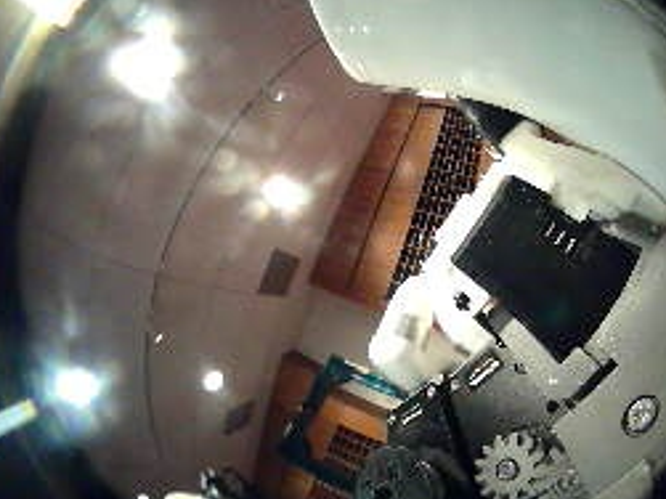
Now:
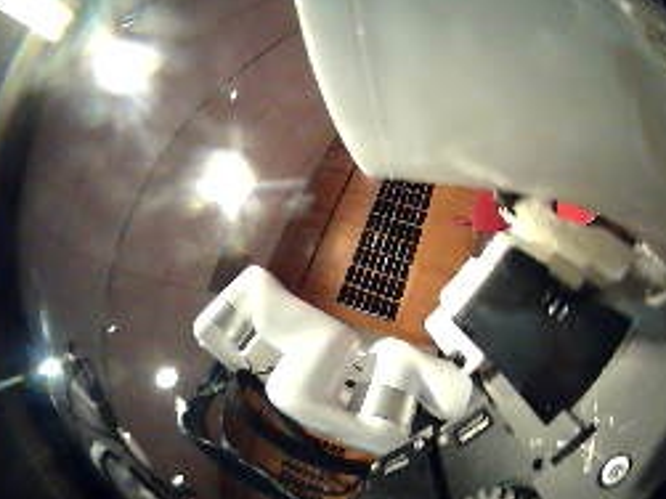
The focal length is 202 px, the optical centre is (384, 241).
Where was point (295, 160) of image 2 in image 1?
[337, 161]
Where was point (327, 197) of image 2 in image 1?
[369, 197]
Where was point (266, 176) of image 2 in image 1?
[309, 177]
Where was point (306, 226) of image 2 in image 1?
[350, 226]
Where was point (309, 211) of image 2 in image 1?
[352, 211]
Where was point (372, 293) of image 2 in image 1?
hidden
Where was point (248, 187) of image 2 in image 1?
[291, 187]
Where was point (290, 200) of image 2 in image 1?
[333, 201]
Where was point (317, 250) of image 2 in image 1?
[363, 250]
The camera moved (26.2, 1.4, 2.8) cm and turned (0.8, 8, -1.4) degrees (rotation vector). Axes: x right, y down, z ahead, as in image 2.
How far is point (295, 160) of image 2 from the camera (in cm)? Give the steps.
Same point in image 1: (337, 161)
Lens distortion: too large to triangulate
Depth: about 286.2 cm
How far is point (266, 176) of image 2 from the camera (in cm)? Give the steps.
Same point in image 1: (309, 177)
Lens distortion: too large to triangulate
Depth: about 241.2 cm
